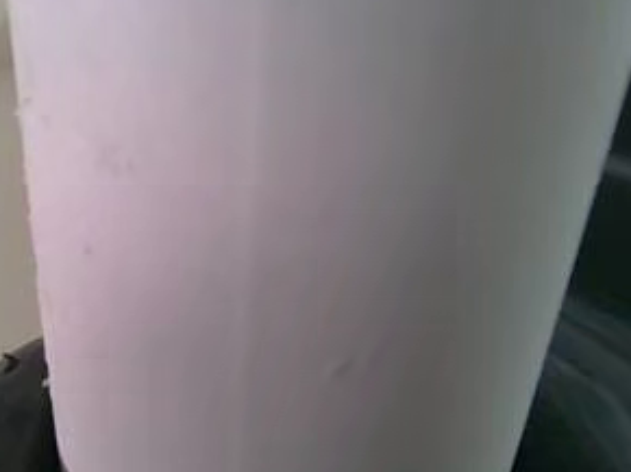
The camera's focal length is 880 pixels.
Input: I want to know how far point x=275, y=131 is from the camera.
Options: 3.3 cm | 5.1 cm | 2.1 cm | 1.4 cm
Output: 5.1 cm
Input: Depth to point x=114, y=446, please.
Options: 5.9 cm | 9.1 cm | 3.8 cm
Output: 5.9 cm
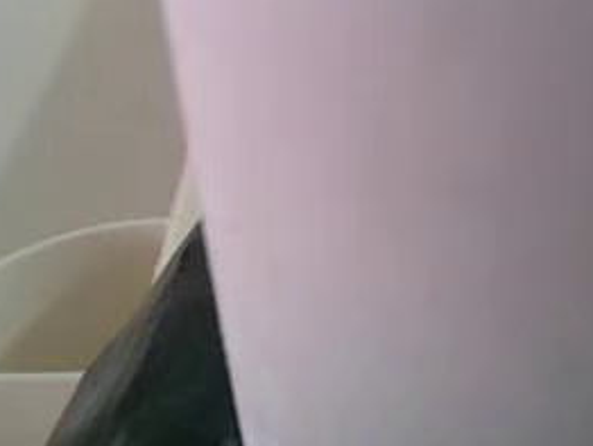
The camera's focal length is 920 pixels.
Input: I want to know how far point x=587, y=191 is from the camera.
Options: 3.5 cm | 5.2 cm | 7.8 cm
Output: 5.2 cm
Input: Depth to point x=308, y=168, please.
Options: 5.8 cm | 3.9 cm
Output: 5.8 cm
